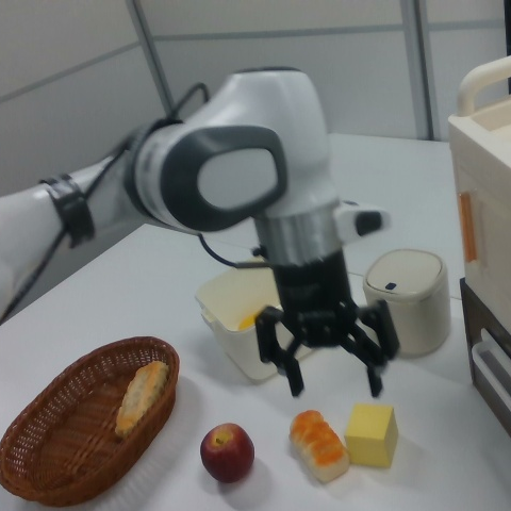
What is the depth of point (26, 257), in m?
0.54
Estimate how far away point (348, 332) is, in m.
0.65
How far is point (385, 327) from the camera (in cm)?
63.5
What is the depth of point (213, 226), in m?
0.54
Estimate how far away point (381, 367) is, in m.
0.66
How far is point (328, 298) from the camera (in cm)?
62.2
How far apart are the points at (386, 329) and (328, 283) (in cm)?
7.6
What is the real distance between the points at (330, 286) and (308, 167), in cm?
11.9
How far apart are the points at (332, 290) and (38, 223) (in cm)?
27.2
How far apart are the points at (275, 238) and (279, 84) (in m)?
0.14
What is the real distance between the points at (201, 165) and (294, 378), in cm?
28.5
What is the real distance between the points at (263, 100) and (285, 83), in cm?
2.5
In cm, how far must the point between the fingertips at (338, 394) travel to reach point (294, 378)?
5.0
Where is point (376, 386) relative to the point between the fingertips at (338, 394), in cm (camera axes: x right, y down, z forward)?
3.8, -1.5, -3.4
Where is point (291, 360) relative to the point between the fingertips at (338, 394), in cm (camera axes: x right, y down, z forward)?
-5.0, -3.8, -1.0
